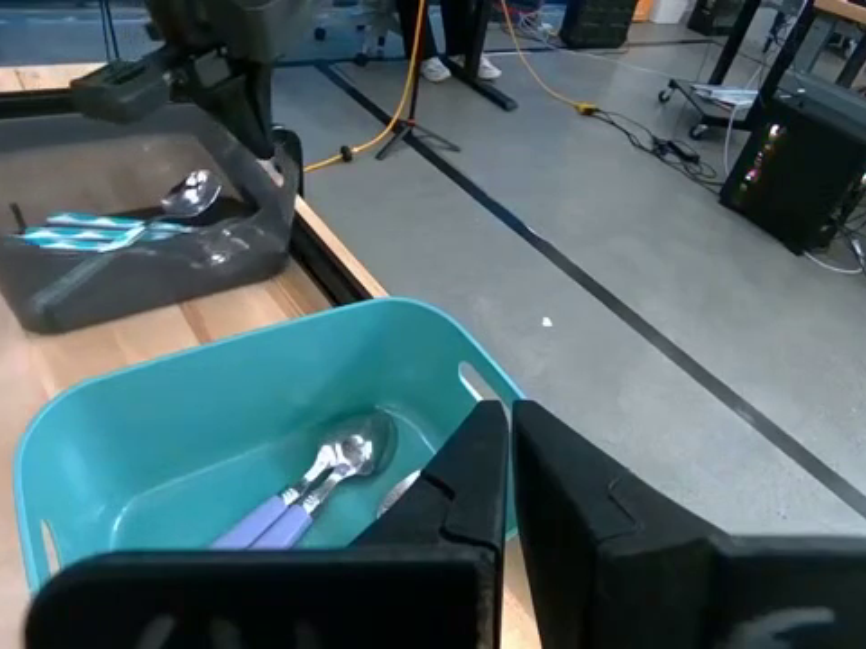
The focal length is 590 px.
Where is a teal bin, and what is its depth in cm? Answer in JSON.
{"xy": [177, 438], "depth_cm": 29.2}
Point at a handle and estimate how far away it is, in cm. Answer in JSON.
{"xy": [285, 534], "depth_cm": 28.8}
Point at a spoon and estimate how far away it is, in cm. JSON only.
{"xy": [365, 449], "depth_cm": 33.1}
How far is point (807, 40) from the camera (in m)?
2.490
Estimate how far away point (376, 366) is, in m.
0.344
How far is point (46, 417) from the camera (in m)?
0.235
